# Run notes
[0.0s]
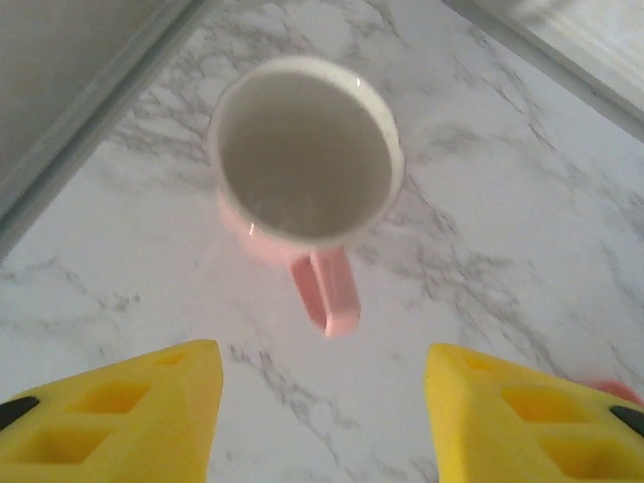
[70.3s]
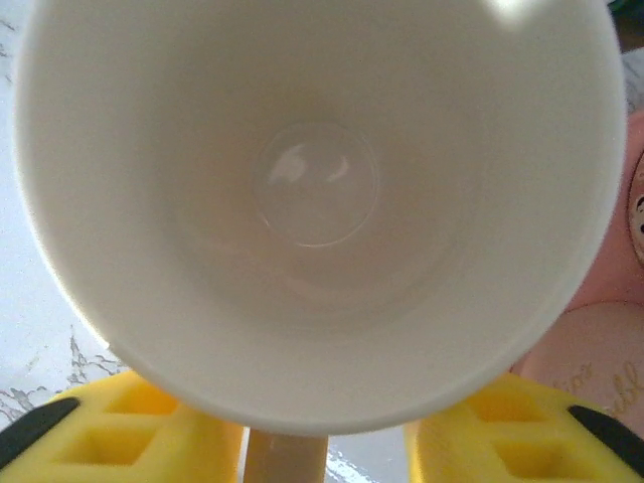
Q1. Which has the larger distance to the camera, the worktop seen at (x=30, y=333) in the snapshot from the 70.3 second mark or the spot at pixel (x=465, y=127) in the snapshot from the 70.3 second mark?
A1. worktop seen at (x=30, y=333) in the snapshot from the 70.3 second mark

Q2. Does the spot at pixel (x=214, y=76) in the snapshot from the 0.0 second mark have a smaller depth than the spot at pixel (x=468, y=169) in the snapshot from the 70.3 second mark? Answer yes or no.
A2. no

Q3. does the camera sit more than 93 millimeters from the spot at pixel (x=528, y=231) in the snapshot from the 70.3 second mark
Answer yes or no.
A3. no

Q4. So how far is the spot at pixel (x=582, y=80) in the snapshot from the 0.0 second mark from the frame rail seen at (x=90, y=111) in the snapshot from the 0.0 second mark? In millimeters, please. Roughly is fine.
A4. 407

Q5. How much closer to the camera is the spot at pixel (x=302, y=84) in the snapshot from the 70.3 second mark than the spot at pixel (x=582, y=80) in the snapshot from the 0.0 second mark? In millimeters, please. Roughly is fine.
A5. 248

